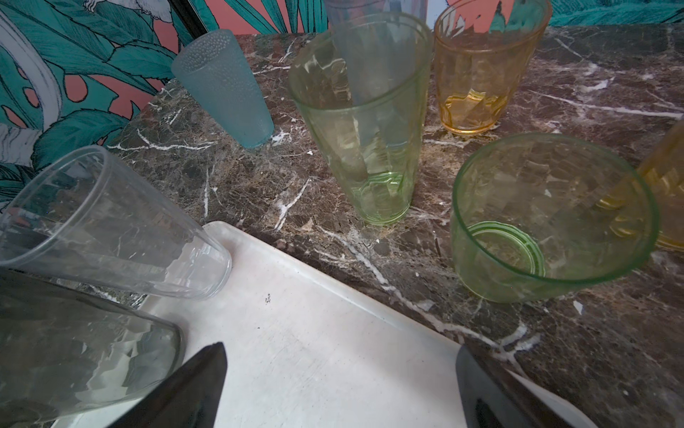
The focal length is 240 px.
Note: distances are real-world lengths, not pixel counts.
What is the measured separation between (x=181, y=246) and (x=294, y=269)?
10.0 cm

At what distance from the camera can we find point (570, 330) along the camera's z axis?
0.546 feet

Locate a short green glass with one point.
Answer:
(550, 218)

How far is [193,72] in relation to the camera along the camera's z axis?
25.0cm

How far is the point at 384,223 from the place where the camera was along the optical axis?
23.6 centimetres

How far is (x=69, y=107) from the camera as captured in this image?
458 millimetres

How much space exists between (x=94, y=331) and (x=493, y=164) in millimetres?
284

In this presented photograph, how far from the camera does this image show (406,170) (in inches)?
6.94

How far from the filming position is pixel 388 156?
152 mm

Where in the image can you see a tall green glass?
(367,117)

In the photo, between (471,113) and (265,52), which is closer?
(471,113)

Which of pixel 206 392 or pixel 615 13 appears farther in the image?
pixel 615 13

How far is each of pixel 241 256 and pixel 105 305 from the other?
0.112 meters

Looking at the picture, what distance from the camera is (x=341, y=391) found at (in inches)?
7.25

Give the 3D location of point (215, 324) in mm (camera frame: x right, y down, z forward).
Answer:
(-122, 96, 238)

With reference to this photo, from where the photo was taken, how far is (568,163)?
138 mm

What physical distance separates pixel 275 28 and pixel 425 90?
1.665 feet

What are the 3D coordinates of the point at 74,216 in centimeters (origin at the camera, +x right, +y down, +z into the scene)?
(-14.5, -0.2, 13.2)

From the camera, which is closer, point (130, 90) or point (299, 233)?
point (299, 233)
